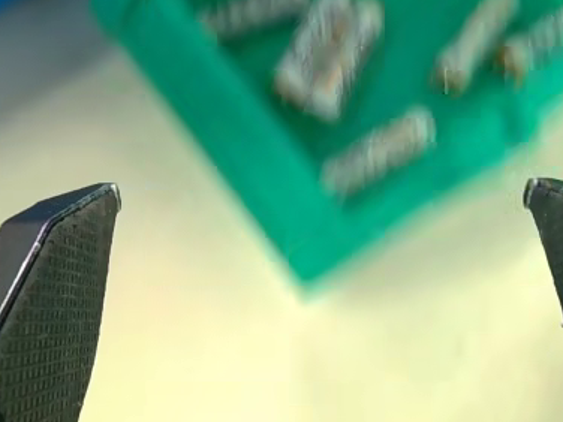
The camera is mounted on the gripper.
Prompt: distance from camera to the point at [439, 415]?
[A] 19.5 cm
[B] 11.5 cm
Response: A

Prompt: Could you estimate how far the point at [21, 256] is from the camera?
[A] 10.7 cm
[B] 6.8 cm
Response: B

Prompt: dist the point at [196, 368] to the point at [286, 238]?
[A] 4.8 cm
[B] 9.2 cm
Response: A

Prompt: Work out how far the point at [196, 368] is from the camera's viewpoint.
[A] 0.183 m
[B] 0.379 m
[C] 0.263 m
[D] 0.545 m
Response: A

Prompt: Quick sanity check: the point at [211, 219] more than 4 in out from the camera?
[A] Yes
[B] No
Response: A

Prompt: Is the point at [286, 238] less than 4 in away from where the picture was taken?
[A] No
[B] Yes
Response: A

